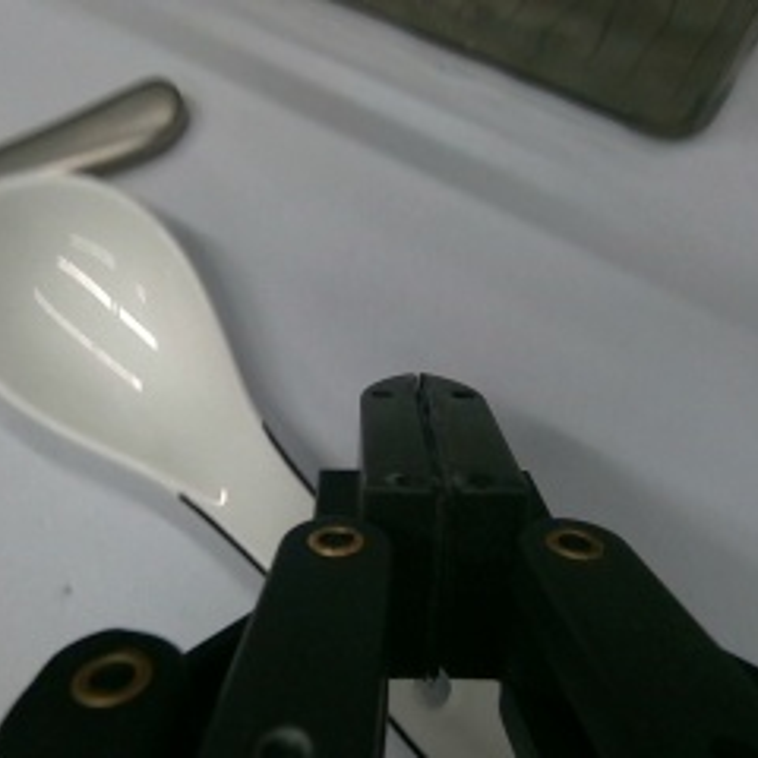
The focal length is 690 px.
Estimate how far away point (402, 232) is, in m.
0.14
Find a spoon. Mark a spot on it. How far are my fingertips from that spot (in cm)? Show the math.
Where the fingertips would meet: pixel (400, 419), depth ≈ 11.2 cm
Spoon: pixel (83, 326), depth ≈ 13.1 cm
Ahead = object depth - fingertip depth = 13.1 - 11.2 = 1.9 cm
Right of the fingertips ≈ -5.9 cm
Down from the fingertips ≈ -1.7 cm
Distance = √(ahead² + right² + down²) = √(1.9² + (-5.9)² + (-1.7)²) = 6.4 cm
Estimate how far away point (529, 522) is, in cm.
7.2
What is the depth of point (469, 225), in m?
0.14
